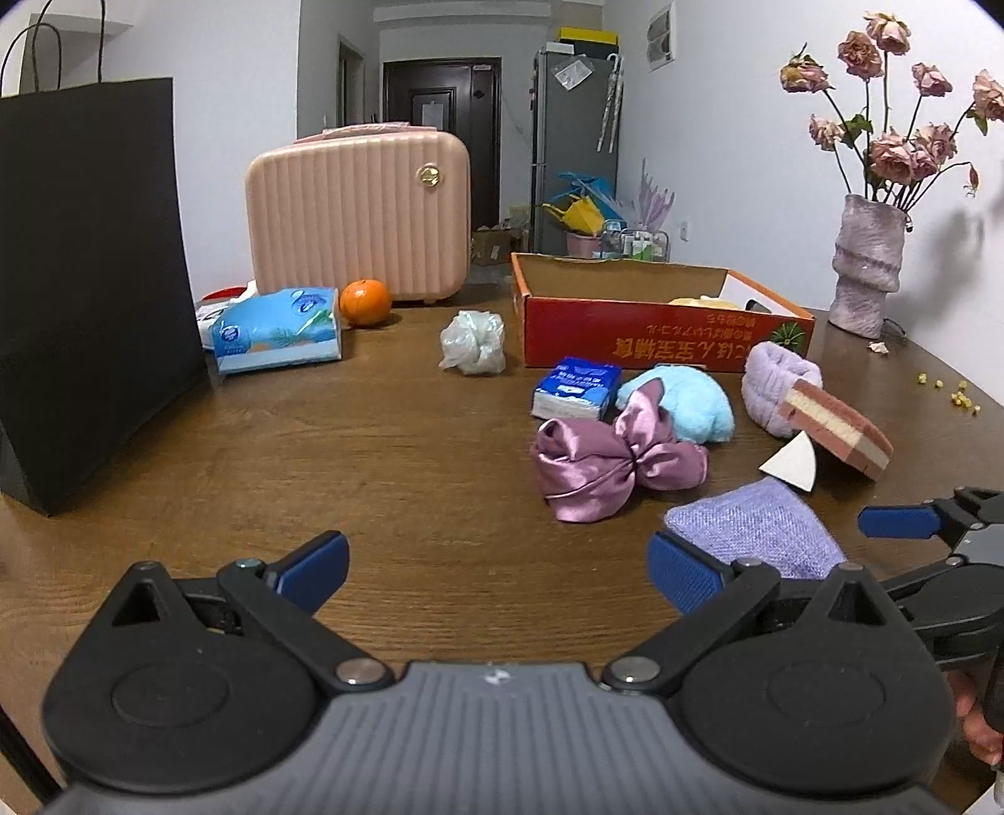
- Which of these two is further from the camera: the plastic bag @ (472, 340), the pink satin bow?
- the plastic bag
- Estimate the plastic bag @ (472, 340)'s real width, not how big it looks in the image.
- 0.057 m
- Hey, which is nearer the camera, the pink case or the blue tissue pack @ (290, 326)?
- the blue tissue pack
